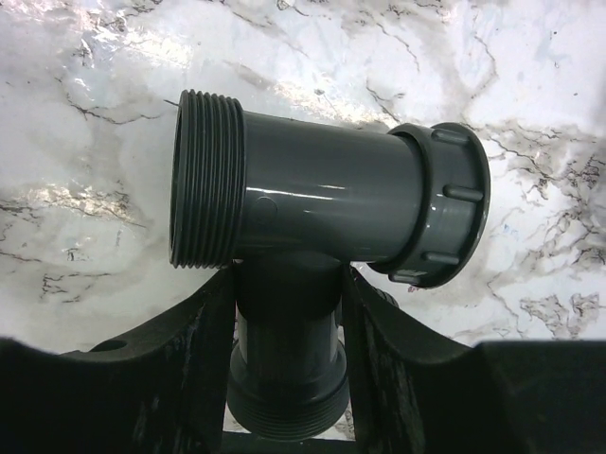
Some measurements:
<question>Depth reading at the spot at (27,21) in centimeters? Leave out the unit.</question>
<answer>13.5</answer>
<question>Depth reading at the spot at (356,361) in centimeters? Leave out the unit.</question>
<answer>10.5</answer>
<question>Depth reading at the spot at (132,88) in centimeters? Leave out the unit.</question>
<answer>15.0</answer>
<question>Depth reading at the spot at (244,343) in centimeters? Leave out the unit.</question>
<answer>14.3</answer>
